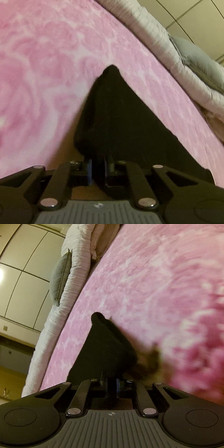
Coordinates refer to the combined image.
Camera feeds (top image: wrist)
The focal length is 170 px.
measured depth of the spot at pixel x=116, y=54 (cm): 41.3
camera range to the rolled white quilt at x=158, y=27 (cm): 67.2
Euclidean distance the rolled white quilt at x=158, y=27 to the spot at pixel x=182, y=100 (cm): 35.4
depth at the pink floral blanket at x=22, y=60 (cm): 19.3
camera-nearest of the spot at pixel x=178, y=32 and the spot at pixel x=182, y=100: spot at pixel x=182, y=100
